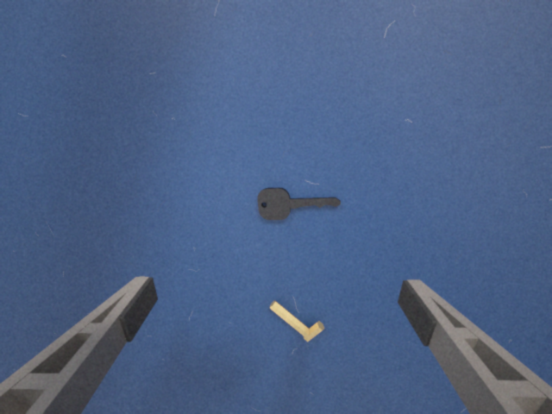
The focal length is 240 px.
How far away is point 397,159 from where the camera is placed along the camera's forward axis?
0.456 feet

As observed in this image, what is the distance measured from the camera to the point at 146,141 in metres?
0.169

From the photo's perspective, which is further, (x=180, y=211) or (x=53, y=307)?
(x=53, y=307)

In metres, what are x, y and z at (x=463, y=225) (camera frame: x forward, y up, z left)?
(0.142, -0.011, -0.111)

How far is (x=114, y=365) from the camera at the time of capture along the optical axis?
25.5 cm

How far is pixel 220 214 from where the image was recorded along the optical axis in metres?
0.174

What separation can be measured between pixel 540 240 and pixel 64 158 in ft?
1.066

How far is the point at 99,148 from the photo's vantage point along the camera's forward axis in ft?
0.587

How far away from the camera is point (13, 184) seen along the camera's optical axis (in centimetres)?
20.8

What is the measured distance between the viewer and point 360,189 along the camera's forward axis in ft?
0.486

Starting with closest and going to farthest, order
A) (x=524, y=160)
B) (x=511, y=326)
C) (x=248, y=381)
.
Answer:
(x=524, y=160) < (x=511, y=326) < (x=248, y=381)

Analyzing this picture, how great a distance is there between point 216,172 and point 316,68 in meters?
0.088

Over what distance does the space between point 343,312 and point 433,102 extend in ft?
0.480

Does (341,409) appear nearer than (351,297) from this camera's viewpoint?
No

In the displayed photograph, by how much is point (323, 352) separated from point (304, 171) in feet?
0.478

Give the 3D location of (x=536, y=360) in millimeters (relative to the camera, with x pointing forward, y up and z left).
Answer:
(157, -101, -170)

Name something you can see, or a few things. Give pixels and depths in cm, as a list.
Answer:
- hex key (297, 322): 18.2 cm

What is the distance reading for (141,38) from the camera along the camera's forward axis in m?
0.149
